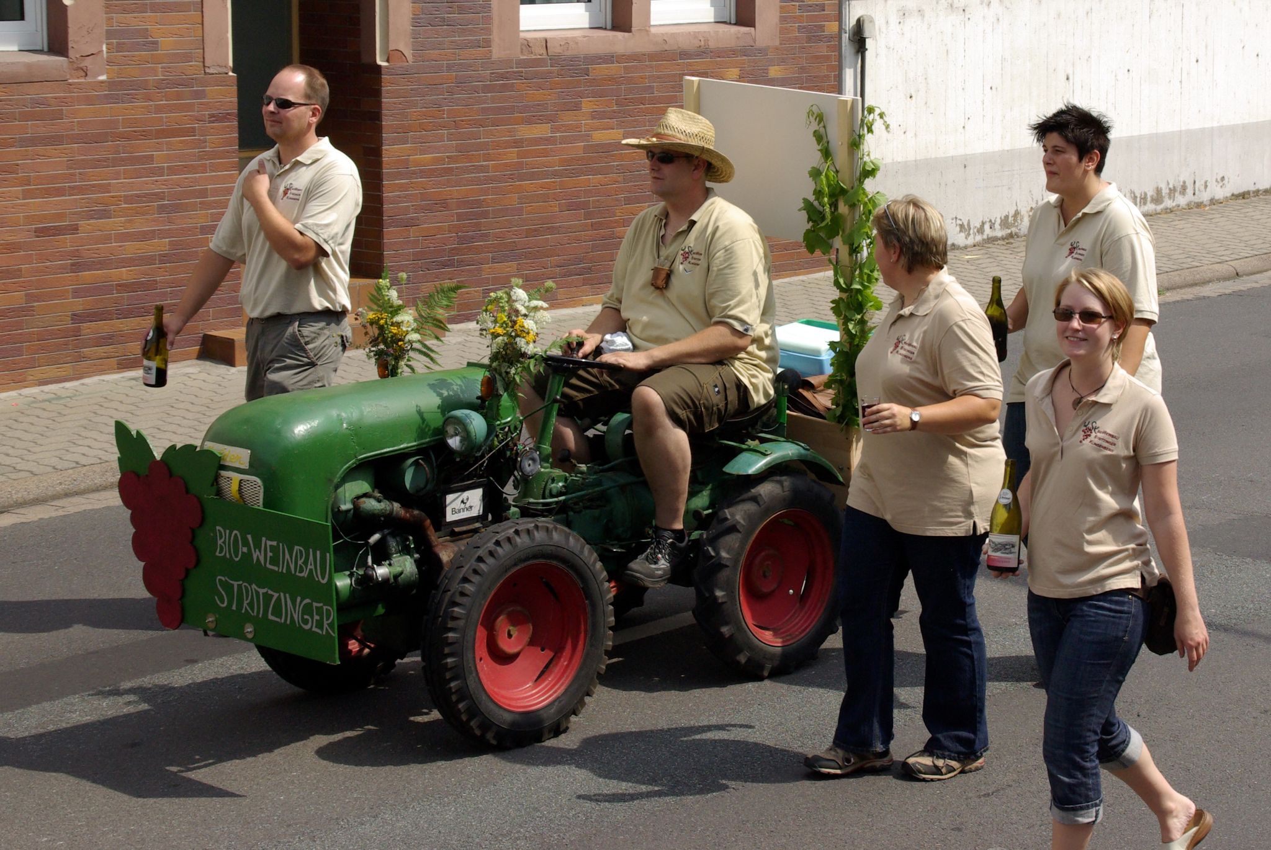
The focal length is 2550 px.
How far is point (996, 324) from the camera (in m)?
8.160
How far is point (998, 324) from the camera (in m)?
8.160
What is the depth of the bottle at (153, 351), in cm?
830.0
